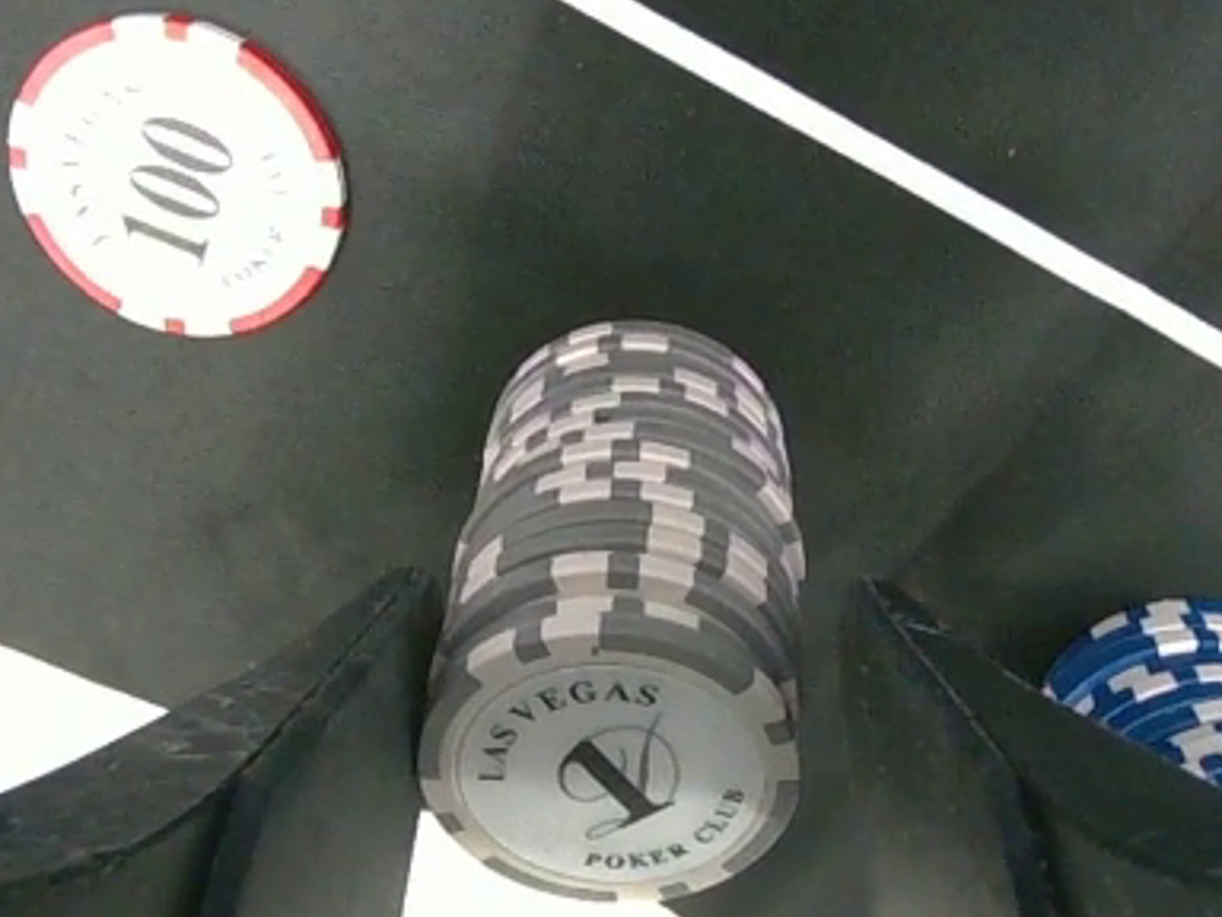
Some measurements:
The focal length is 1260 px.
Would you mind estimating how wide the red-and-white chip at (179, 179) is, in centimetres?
3.9 centimetres.

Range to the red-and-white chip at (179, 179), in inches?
5.9 inches.

